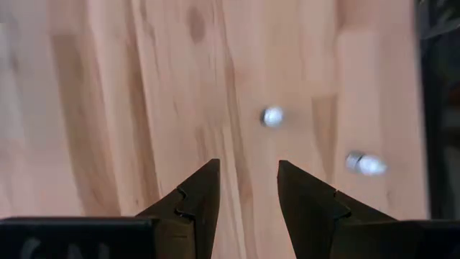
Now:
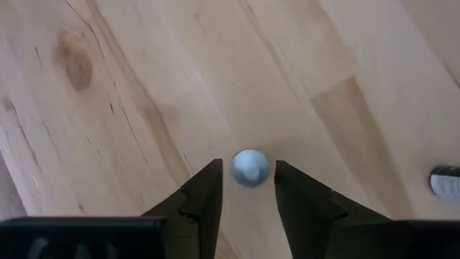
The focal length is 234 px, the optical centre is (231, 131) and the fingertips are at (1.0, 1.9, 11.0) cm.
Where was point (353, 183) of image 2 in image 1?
[316, 149]
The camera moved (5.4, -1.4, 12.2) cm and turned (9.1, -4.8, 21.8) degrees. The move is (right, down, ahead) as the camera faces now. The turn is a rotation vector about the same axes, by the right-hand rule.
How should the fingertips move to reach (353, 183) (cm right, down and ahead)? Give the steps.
In image 1: (316, 149)
Lens distortion: small, but the parallax is too slight for a reliable depth
Estimated depth ≈ 14.0 cm
Right of the camera = (x - centre x) × depth / focal length = (353 - 231) × 14.0 / 234 = 7.3 cm
Down from the camera = (y - centre y) × depth / focal length = (183 - 131) × 14.0 / 234 = 3.1 cm
Offset = (right, down, depth) - fingertips = (7.3, 3.1, 14.0) - (1.0, 1.9, 11.0) = (6.3, 1.2, 3.0) cm
Would the fingertips close on that exact spot? no
